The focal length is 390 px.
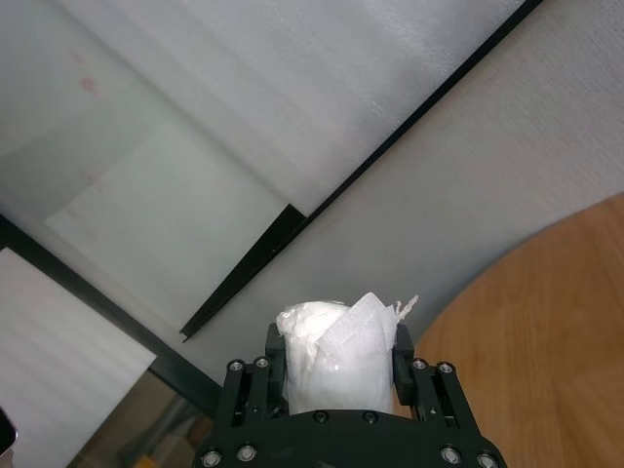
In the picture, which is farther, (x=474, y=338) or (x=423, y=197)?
(x=423, y=197)

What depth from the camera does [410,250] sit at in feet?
2.315

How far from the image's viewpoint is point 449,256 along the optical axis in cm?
67.0

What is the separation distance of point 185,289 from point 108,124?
0.686 metres

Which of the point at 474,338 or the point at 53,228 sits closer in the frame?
the point at 474,338

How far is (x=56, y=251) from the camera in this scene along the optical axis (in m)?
1.986

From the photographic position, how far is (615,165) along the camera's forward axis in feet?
1.458

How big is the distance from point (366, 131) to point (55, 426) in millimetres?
2118

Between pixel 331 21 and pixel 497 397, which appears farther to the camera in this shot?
pixel 331 21

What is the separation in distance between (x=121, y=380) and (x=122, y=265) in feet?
2.628

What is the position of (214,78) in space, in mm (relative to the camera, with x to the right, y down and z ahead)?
(-156, -254, 616)

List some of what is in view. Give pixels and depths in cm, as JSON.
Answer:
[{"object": "sandbag", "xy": [337, 357], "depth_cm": 15.0}]

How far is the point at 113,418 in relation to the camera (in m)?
2.216

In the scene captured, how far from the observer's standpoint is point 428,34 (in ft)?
1.398

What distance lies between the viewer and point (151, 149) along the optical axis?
900 millimetres

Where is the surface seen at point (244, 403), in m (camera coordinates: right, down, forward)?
(-0.023, 0.057, 0.131)

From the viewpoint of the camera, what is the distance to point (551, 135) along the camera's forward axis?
45.7cm

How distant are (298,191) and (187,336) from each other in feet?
4.555
